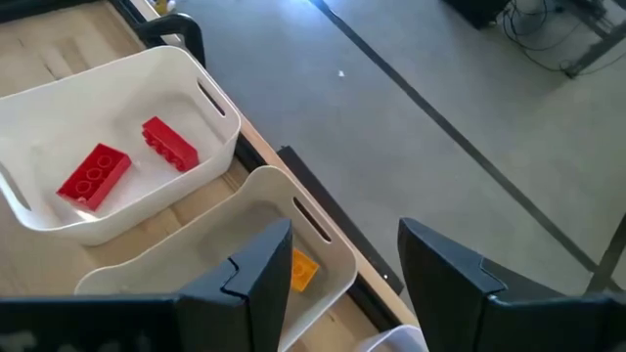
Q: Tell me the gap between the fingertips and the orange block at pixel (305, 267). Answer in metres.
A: 0.239
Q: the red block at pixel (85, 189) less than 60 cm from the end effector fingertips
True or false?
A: true
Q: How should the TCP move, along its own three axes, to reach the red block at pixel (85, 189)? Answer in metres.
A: 0.244 to the left, 0.065 down, 0.192 forward
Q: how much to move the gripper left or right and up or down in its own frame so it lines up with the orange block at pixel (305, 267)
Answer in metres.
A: 0.025 to the left, 0.151 down
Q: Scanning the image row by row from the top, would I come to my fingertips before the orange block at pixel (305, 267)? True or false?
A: true
